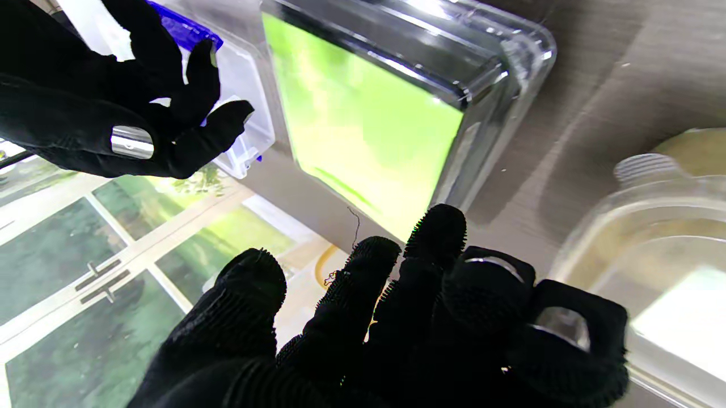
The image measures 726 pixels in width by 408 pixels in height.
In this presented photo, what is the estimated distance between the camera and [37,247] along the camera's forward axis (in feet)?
1.784

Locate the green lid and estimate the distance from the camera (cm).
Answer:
(363, 124), 16.8 cm

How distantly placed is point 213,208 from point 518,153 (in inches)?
20.24

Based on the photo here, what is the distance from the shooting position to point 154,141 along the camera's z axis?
0.139 metres

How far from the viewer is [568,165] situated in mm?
168

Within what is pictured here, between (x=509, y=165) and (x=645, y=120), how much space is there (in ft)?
0.223

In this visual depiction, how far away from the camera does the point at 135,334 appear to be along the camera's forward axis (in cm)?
38.7

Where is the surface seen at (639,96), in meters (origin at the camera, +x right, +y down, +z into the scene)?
(0.120, -0.051, 0.128)

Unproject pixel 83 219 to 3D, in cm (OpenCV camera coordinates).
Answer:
(-52.2, 0.5, 59.0)

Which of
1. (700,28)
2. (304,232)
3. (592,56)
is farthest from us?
(304,232)

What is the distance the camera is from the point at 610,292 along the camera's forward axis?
0.413ft

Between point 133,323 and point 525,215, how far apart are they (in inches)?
18.38

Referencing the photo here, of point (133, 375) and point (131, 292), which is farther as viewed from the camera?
point (131, 292)

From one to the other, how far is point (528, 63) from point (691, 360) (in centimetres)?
13.3

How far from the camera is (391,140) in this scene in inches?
6.36

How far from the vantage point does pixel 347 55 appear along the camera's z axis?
0.144 metres

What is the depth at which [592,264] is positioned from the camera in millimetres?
124
